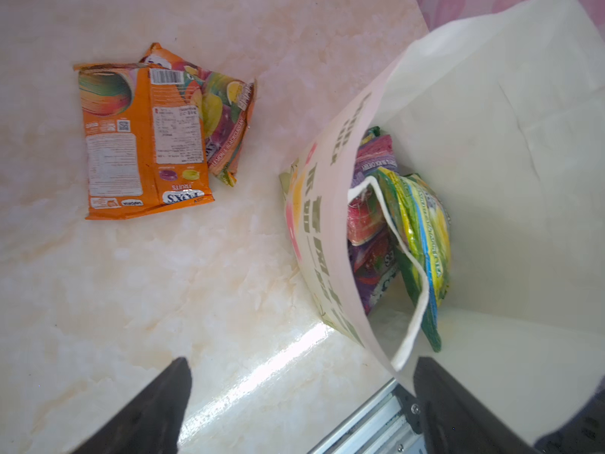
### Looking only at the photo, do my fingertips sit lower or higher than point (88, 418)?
Higher.

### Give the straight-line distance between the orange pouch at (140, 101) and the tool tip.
12.0 in.

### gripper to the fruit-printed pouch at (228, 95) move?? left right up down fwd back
Left 3.3 in / up 3.3 in / forward 11.0 in.

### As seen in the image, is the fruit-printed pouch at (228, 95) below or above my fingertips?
Above.

